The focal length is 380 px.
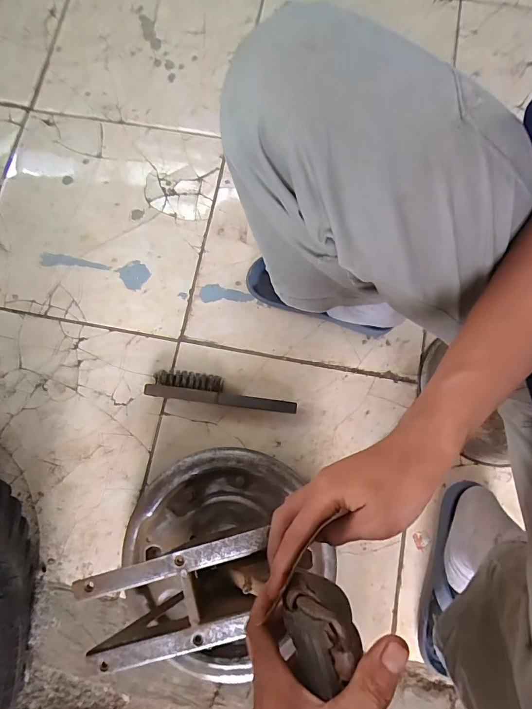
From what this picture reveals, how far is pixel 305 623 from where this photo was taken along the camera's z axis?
0.23 metres

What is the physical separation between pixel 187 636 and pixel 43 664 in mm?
323

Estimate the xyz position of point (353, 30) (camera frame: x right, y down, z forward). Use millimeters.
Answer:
(45, -167, 195)

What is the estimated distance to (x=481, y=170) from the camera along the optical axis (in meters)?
0.25

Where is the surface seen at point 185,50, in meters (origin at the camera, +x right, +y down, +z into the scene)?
(-0.151, -0.572, 0.710)

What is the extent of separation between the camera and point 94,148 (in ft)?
2.27

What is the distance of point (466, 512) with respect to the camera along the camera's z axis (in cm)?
50.6

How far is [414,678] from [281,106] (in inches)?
27.80

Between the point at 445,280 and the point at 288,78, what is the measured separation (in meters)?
0.20

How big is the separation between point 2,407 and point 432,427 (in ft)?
2.14

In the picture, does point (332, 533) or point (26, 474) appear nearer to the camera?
point (332, 533)

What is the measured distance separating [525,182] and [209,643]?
1.689ft

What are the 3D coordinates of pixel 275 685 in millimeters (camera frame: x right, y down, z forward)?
(6, 197, 225)

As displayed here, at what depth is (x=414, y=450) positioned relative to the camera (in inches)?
10.40

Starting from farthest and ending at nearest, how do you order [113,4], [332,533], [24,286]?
[113,4], [24,286], [332,533]

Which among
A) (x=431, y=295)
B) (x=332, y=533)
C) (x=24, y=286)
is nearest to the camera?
(x=332, y=533)

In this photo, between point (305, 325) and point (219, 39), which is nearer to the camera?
point (305, 325)

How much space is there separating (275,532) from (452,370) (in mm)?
183

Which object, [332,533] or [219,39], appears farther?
[219,39]

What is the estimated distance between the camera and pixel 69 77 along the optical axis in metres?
0.72

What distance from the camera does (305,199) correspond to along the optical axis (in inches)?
9.72

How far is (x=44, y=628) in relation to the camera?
563 millimetres

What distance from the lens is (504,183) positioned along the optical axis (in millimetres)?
265
